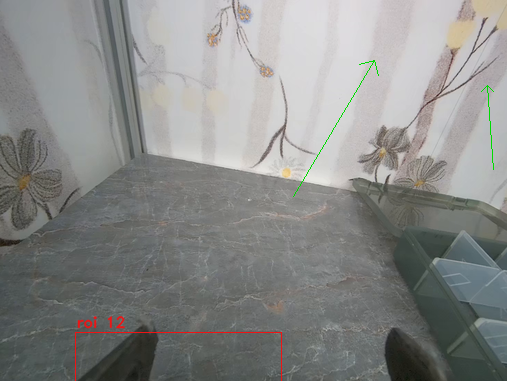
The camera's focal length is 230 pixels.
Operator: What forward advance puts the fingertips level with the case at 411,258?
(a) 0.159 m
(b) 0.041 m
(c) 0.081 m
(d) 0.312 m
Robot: a
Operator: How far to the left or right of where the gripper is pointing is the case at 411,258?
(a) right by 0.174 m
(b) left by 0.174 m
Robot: a
